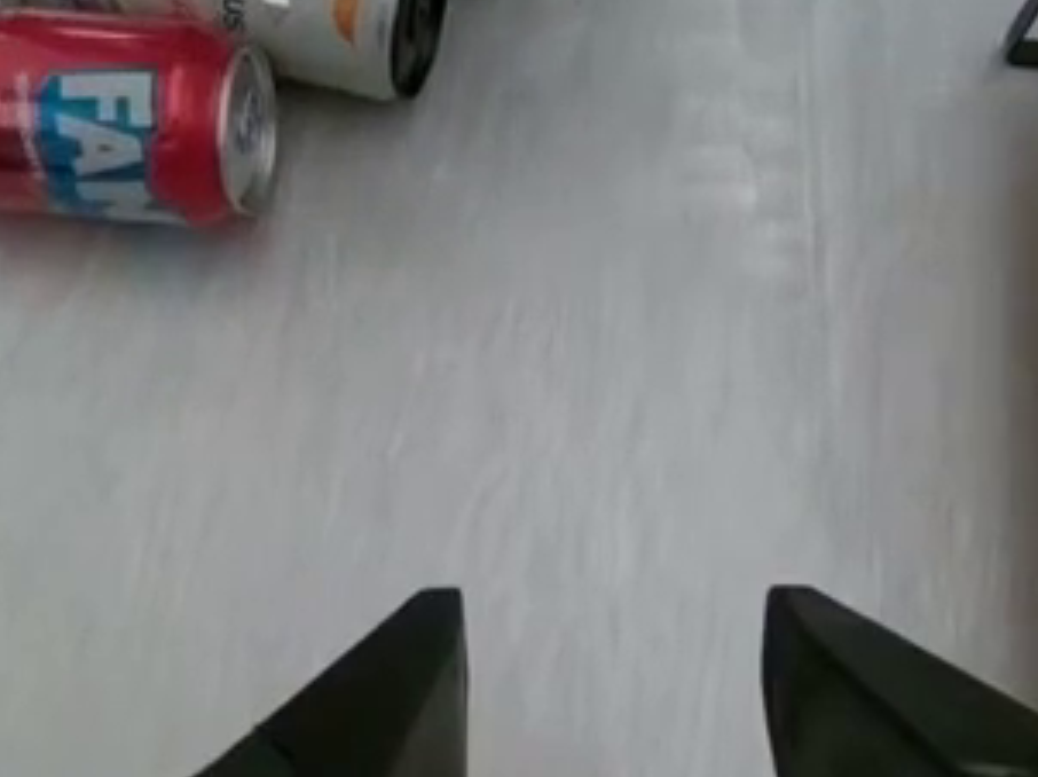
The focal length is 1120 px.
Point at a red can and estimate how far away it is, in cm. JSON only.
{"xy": [39, 111], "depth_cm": 34.1}
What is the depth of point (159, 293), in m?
0.398
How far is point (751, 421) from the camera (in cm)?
38.0
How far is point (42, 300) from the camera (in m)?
0.398
